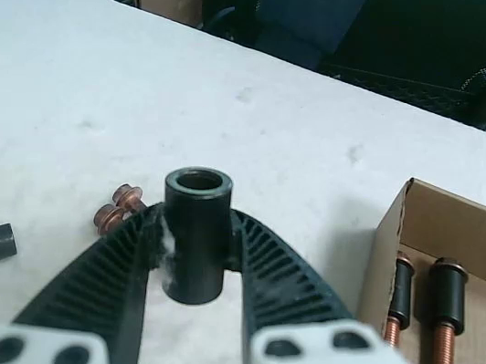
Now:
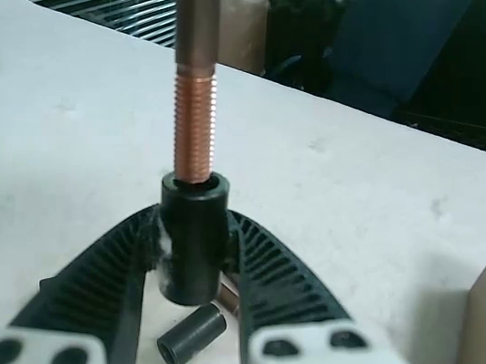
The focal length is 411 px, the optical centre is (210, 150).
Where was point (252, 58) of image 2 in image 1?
[189, 10]
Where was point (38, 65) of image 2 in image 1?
out of view
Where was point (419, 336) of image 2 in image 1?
[330, 272]
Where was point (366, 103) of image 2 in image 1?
[294, 55]
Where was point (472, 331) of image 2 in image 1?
[375, 266]
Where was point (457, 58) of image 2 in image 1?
[380, 11]
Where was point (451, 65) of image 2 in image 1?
[375, 18]
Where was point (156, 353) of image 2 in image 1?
hidden
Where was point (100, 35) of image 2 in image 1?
out of view
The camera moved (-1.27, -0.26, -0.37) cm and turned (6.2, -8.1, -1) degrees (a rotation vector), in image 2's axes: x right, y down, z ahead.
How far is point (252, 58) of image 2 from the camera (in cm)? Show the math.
In image 1: (189, 10)
Lens distortion: small
Corrected for the turn = (189, 10) rotated by (-6.2, 8.1, 1) degrees = (249, 58)
Shift in x = 249 - 252 = -3 px, too small to triangulate
Estimated depth ≈ 156.8 cm
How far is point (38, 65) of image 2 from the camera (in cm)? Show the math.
In image 1: out of view, so can't triangulate
Estimated depth ≈ 49.1 cm
